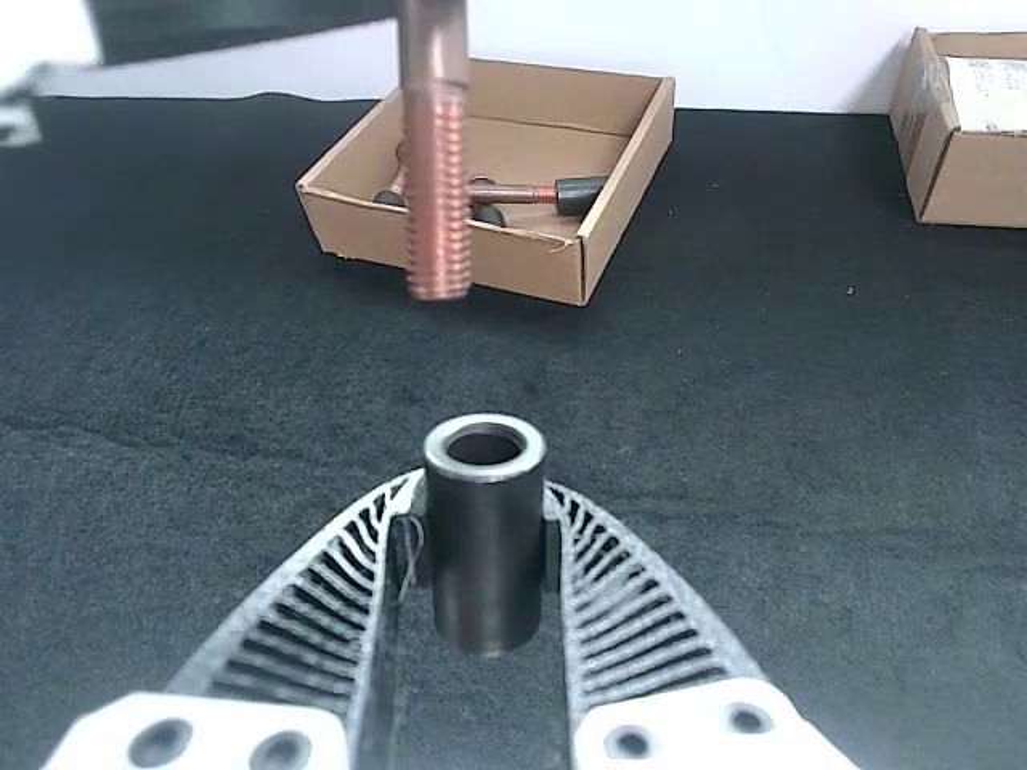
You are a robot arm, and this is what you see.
(1) Set the gripper width for the sleeve: how wide is it?
(A) 2.0 centimeters (B) 0.9 centimeters
Solution: (A)
(2) How long is it, the sleeve?
(A) 1.9 centimeters (B) 9.0 centimeters (C) 4.2 centimeters
Solution: (C)
(3) Give the depth of the sleeve relative to the camera.
(A) 11.6 centimeters (B) 5.4 centimeters
Solution: (A)
